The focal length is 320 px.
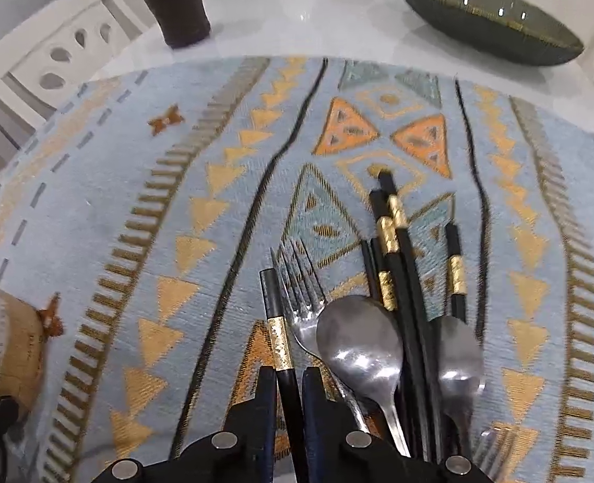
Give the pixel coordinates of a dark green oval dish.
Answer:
(489,16)

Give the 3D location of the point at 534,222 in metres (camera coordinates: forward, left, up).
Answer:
(0.163, -0.150, 0.019)

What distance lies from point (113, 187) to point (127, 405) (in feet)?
0.543

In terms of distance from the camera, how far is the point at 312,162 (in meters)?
0.203

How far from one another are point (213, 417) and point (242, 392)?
0.063 feet

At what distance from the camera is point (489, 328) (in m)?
0.137

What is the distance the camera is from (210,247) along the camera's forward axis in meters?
0.178

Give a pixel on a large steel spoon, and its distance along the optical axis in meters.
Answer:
[359,343], 0.133 meters

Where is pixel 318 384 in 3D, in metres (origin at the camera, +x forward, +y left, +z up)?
(0.101, -0.008, -0.048)

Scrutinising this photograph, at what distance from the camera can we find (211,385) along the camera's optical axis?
139mm

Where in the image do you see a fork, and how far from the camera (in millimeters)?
[298,275], 163 millimeters

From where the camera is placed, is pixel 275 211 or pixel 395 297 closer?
pixel 395 297

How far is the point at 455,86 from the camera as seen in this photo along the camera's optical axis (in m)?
0.259

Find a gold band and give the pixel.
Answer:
(277, 321)

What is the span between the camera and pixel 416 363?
123 millimetres

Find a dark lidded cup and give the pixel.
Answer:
(178, 12)

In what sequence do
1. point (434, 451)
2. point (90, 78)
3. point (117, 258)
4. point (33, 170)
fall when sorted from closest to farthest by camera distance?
point (434, 451)
point (117, 258)
point (33, 170)
point (90, 78)

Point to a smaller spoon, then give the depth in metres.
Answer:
[458, 353], 0.121 metres

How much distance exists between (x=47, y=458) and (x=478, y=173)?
0.342m

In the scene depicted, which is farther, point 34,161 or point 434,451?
point 34,161

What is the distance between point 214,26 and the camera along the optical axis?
40.7cm

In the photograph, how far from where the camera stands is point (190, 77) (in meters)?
0.313

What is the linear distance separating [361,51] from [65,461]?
43.5cm
